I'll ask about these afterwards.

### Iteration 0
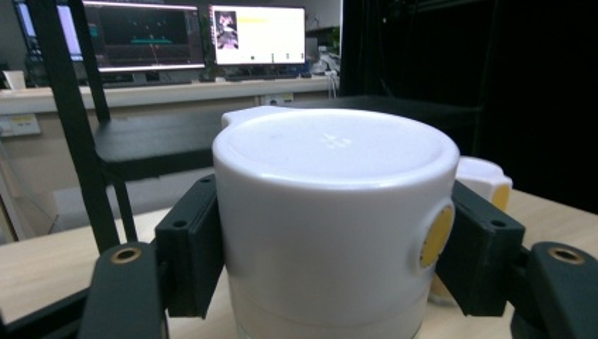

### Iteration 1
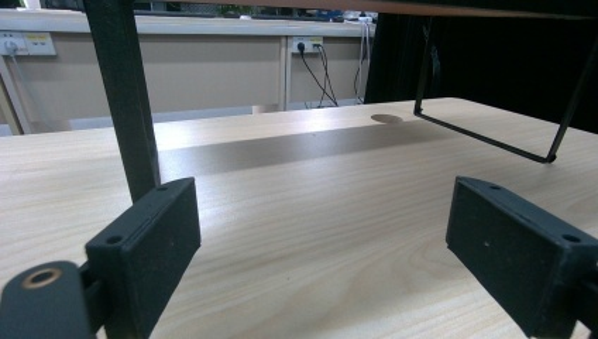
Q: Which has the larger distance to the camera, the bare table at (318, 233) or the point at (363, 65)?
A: point at (363, 65)
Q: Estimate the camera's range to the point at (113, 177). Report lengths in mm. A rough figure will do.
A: 274
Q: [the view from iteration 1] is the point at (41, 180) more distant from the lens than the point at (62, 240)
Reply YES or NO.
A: YES
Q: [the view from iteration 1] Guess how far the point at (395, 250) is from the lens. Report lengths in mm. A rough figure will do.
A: 190
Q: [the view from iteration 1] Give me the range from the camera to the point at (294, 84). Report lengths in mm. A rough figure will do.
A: 1483
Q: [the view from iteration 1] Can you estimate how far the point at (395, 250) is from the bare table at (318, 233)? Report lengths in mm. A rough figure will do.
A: 50
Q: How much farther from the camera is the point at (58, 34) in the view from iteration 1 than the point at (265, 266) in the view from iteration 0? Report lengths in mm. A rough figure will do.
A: 972
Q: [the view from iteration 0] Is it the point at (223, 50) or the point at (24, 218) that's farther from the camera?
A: point at (223, 50)
